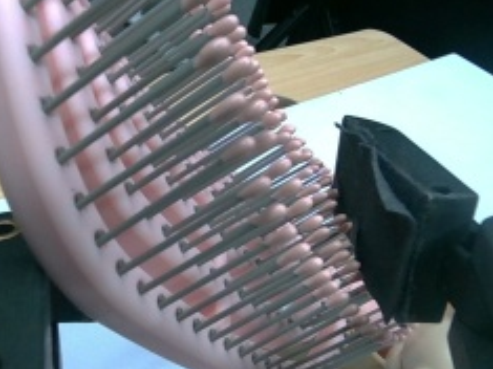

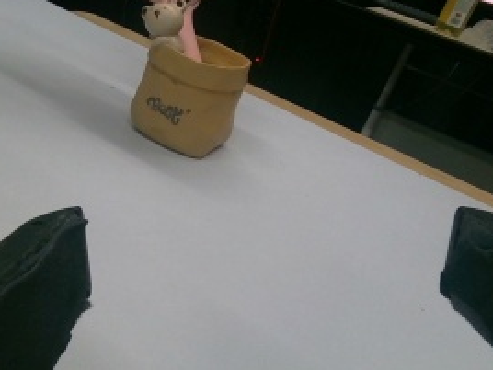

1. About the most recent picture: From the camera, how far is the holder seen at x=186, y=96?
295 millimetres
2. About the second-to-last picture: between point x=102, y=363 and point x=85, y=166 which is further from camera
Point x=102, y=363
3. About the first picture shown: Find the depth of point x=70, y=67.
62 millimetres
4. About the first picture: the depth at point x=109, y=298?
66 millimetres
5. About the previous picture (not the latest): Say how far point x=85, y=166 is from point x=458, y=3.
1196 millimetres
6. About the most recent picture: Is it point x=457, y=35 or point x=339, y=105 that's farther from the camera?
Point x=339, y=105
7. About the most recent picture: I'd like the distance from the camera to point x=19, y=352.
61 millimetres
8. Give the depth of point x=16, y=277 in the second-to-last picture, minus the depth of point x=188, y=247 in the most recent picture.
-170 millimetres
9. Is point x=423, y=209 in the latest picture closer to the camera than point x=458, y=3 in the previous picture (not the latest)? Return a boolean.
True
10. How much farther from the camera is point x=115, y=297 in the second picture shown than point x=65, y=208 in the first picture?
128 millimetres
